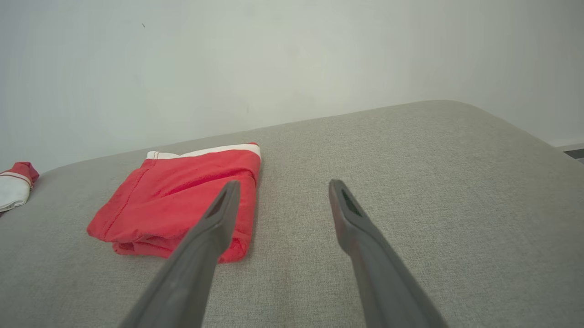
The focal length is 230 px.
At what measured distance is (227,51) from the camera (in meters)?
0.558

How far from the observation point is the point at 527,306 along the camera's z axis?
0.154 metres

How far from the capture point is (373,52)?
553 mm

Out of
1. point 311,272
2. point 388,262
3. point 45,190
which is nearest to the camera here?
point 388,262

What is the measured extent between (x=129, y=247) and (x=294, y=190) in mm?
191

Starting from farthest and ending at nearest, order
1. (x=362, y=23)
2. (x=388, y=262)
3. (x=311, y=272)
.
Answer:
(x=362, y=23)
(x=311, y=272)
(x=388, y=262)

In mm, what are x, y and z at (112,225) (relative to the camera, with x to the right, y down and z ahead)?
(-187, 45, 224)

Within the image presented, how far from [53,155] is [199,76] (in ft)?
2.063

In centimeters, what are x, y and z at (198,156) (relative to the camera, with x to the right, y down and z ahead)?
(-13.3, -3.5, 30.8)

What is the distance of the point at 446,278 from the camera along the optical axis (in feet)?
0.586

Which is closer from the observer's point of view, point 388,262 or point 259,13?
point 388,262

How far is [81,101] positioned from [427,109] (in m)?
0.913

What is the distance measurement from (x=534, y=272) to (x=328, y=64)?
0.560 m

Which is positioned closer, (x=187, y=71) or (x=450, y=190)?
(x=450, y=190)

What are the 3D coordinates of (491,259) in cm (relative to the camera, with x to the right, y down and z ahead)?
(16.6, 6.6, 18.2)

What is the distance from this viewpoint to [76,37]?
0.538 metres

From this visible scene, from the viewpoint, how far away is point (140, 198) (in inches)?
10.11

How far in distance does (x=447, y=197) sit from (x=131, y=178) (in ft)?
1.244

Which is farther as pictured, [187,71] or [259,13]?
[187,71]

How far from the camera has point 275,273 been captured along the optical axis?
207mm

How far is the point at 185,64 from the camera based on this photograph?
0.576 metres

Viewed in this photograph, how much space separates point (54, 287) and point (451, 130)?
0.563 meters

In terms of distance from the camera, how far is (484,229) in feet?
0.661
